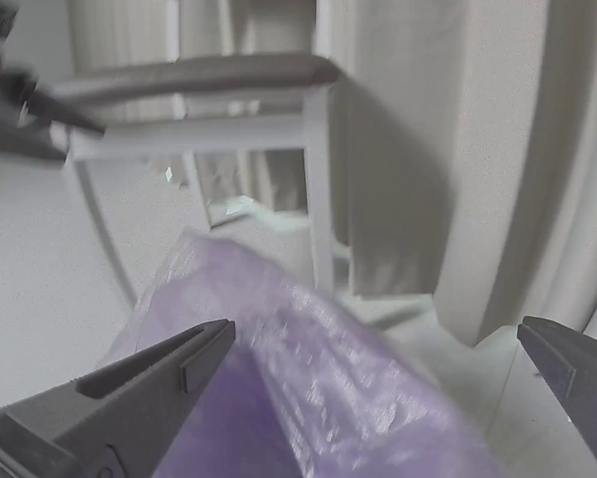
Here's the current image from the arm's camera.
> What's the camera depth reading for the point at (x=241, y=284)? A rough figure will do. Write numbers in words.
two hundred forty-two millimetres
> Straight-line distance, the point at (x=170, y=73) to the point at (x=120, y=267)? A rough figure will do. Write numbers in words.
three hundred twenty-seven millimetres
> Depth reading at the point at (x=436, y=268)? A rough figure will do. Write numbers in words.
five hundred fifteen millimetres
